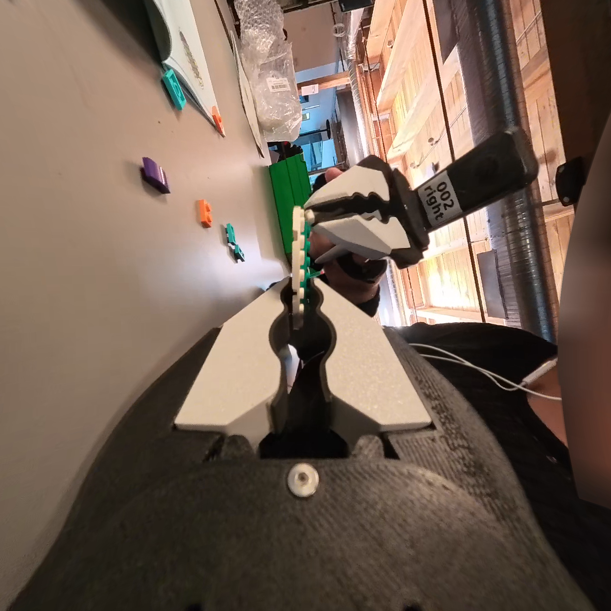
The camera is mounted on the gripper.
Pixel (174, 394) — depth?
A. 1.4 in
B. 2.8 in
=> B
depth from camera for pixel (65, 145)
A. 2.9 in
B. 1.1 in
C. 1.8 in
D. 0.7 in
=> A
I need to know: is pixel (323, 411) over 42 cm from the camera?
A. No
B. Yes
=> A
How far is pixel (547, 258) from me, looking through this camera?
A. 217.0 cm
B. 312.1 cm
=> A
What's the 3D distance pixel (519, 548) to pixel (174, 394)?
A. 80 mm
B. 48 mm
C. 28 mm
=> A
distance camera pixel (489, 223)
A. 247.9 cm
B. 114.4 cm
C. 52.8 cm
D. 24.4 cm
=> A
